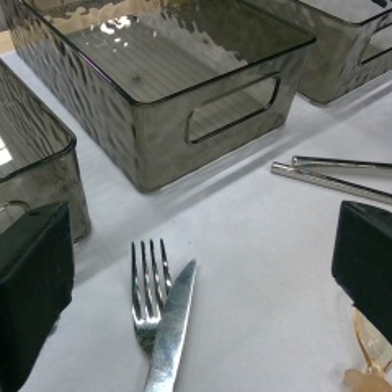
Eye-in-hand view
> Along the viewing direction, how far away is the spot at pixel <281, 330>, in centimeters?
Roughly 19.4 cm.
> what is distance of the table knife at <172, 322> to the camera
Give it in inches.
7.3 in.
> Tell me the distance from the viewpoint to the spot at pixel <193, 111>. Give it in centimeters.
Approximately 21.8 cm.
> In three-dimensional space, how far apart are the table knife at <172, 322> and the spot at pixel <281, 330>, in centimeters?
Around 6.0 cm, point to point.
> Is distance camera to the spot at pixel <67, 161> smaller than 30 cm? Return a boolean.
True
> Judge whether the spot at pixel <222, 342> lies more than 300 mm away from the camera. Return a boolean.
False
